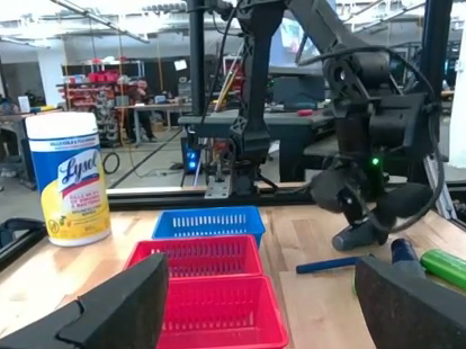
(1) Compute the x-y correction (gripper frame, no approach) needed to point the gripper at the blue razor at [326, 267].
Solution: right 9.8 cm / down 14.9 cm
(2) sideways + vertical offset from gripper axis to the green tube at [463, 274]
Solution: right 24.0 cm / down 14.5 cm
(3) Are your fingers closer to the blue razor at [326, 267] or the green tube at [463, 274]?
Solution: blue razor
